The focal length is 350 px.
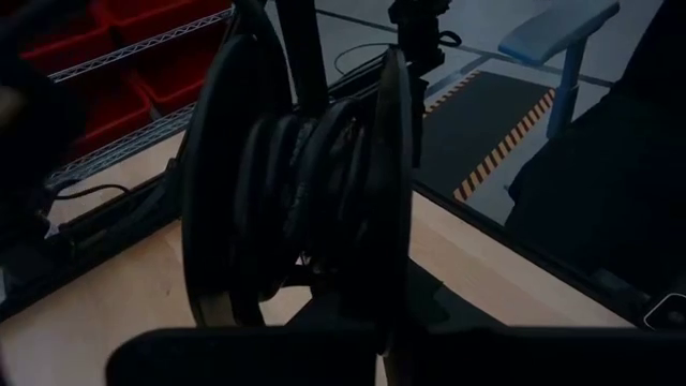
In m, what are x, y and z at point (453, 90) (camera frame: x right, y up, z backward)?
(0.614, 0.593, -1.955)

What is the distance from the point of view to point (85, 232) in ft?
1.286

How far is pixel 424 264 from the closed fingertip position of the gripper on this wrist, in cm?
23.0

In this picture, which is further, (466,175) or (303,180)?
(466,175)

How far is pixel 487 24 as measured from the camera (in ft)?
8.452

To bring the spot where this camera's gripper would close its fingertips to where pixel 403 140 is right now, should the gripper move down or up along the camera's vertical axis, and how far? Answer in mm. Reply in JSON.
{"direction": "up", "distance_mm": 31}

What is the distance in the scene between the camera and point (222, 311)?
0.092 meters

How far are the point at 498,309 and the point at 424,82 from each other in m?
0.408

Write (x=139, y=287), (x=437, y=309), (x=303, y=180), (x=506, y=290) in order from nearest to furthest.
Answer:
(x=437, y=309)
(x=303, y=180)
(x=506, y=290)
(x=139, y=287)

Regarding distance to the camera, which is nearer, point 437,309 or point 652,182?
point 437,309

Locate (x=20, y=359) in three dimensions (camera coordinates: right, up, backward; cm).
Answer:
(-29.3, -14.8, -31.1)

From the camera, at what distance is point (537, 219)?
56.3cm

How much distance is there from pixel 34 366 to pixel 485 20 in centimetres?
306.5

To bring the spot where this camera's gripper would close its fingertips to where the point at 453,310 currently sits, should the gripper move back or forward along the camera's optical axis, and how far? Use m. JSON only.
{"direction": "back", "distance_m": 0.046}

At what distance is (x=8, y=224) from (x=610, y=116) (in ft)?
2.909

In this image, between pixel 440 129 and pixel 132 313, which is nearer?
pixel 132 313

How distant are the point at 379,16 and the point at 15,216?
9.791 feet

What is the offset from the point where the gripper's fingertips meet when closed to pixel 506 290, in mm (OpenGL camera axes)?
(129, -62, -187)

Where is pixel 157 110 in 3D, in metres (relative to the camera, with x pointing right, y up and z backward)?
(-0.903, 0.406, -1.653)

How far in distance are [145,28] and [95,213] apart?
5.394 feet

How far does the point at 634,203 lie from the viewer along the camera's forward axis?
505 mm

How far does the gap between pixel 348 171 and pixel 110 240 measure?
400 millimetres

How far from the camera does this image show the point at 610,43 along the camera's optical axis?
76.72 inches

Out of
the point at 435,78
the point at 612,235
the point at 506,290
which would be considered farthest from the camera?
the point at 435,78

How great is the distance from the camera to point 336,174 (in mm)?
90

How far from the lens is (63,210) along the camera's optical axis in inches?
17.13

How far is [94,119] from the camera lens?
5.246ft
